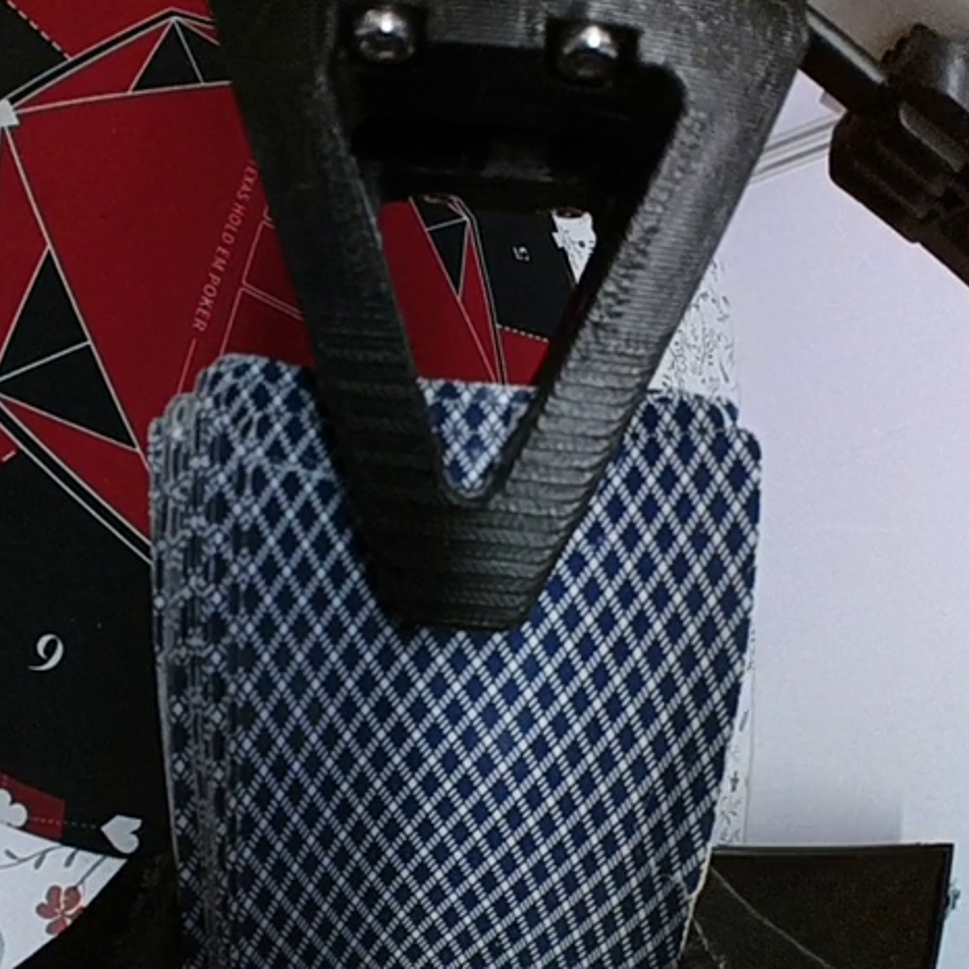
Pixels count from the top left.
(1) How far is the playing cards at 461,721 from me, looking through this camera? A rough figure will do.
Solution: 7 cm.
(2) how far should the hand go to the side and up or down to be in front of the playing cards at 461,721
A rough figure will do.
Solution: Right 1 cm, up 3 cm.
